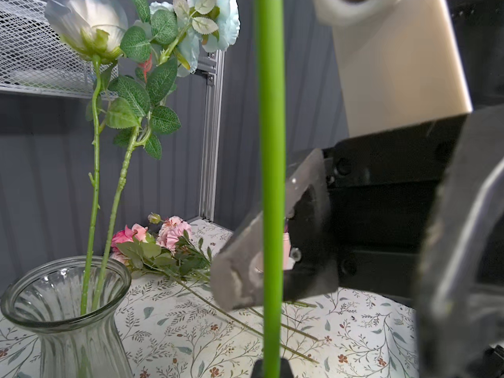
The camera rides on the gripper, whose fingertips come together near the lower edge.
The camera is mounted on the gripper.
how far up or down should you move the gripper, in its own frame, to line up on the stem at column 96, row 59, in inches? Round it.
up 4 inches

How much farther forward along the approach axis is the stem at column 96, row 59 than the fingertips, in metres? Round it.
0.28 metres

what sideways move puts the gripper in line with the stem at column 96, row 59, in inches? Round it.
left 8 inches

